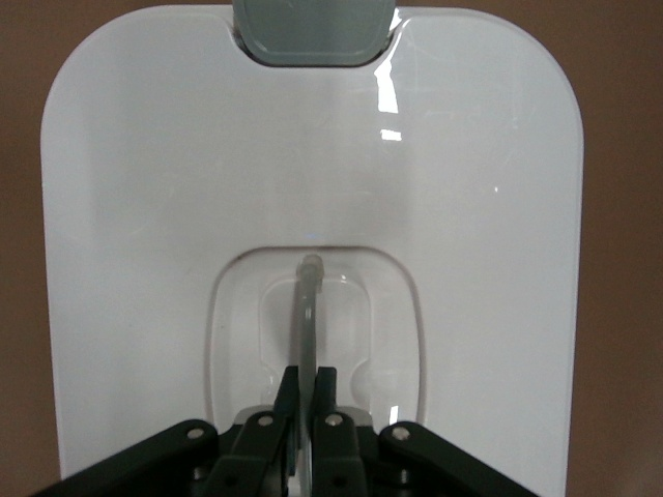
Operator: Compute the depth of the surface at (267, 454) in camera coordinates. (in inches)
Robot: about 4.0 in
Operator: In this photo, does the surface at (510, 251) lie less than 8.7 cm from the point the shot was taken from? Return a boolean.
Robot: false
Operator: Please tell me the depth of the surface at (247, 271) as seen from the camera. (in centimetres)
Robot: about 18.6 cm
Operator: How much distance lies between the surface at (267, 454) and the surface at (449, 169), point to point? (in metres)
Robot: about 0.137 m
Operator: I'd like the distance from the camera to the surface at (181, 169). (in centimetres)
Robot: about 17.6 cm
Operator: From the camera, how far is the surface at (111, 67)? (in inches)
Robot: about 6.6 in
